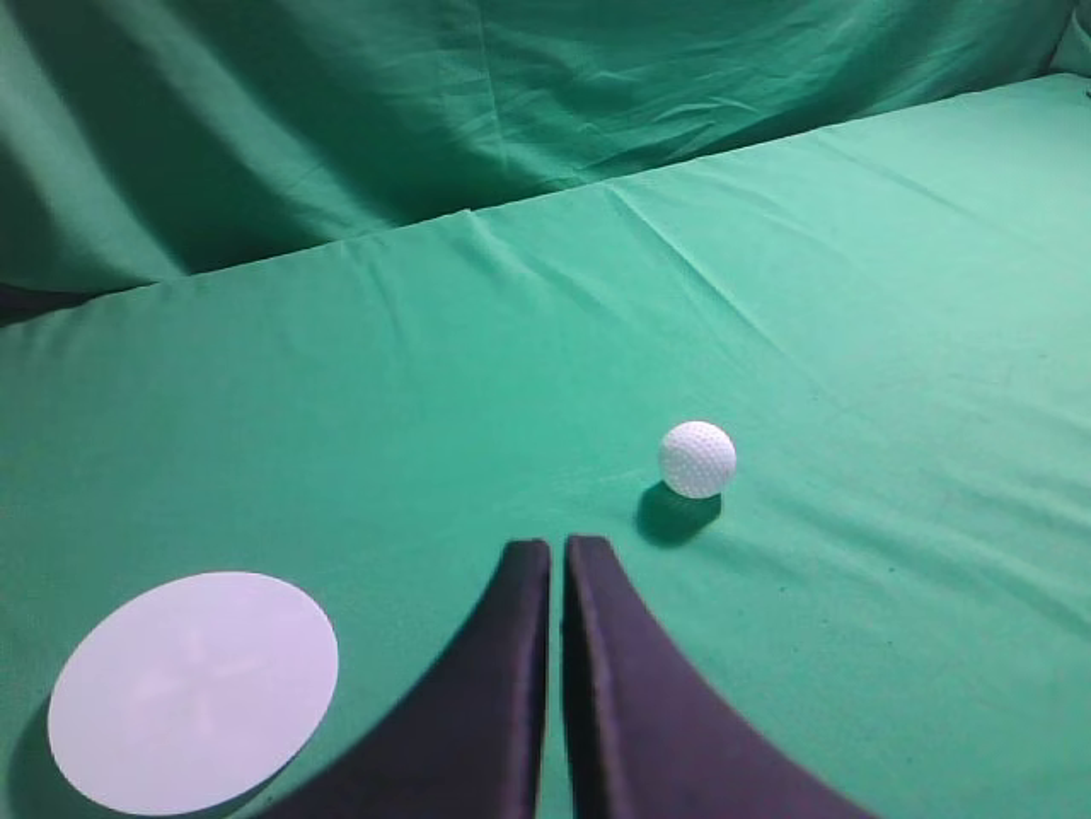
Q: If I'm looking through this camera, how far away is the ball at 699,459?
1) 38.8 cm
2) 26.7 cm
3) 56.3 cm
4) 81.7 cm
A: 1
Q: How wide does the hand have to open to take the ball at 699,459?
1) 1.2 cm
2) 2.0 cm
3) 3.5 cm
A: 3
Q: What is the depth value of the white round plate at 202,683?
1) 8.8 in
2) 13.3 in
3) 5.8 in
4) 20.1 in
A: 2
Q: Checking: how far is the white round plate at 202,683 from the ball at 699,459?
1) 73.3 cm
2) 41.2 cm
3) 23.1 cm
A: 3
